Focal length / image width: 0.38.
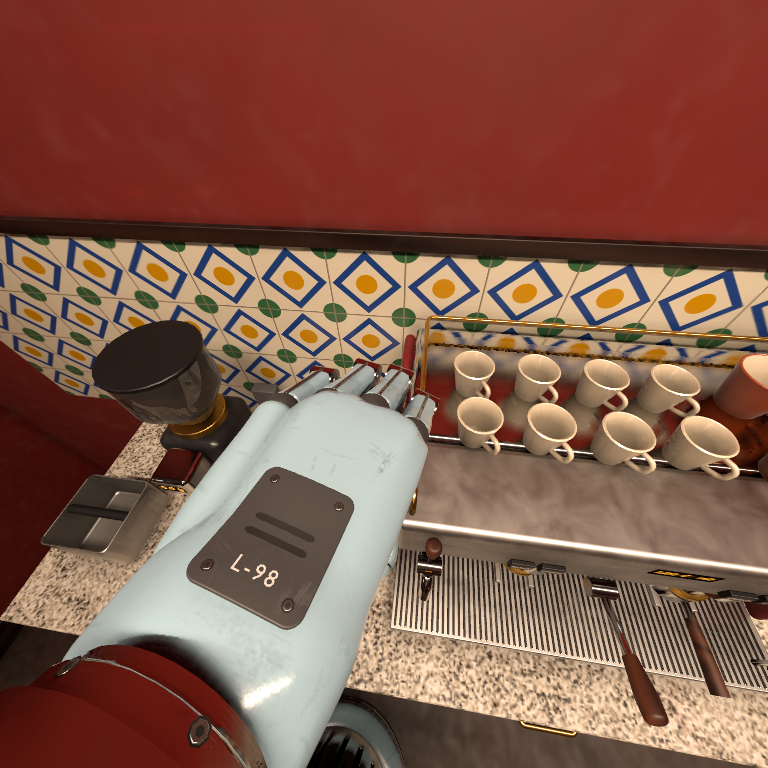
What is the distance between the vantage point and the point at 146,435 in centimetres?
102.9

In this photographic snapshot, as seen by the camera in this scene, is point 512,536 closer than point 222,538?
No

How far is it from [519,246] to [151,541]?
108.4 cm

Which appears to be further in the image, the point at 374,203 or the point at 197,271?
the point at 197,271

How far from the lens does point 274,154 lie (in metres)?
0.480

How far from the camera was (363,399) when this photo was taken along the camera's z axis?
0.155 meters

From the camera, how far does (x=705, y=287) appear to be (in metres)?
0.538

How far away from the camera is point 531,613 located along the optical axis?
66.9 cm

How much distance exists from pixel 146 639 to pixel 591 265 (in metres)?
0.668

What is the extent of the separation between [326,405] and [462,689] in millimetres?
796

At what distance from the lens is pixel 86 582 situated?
0.767 m

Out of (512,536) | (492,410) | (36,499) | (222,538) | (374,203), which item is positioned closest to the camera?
(222,538)

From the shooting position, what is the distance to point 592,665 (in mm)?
651

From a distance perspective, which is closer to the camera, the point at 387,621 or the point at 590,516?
the point at 590,516

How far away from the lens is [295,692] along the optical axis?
0.072 metres

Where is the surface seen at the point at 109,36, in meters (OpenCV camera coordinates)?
(-0.350, -0.443, 0.404)

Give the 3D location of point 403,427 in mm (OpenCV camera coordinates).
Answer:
(9, 19, 141)

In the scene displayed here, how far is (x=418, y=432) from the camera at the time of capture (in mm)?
145

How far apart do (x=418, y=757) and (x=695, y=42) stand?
194.1 centimetres

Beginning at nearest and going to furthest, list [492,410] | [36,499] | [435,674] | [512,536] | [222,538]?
[222,538], [512,536], [492,410], [435,674], [36,499]

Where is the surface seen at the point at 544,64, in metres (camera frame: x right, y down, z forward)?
(0.188, -0.374, 0.371)

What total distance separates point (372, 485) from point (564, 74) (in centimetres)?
52.7

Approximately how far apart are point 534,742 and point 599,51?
6.331 ft
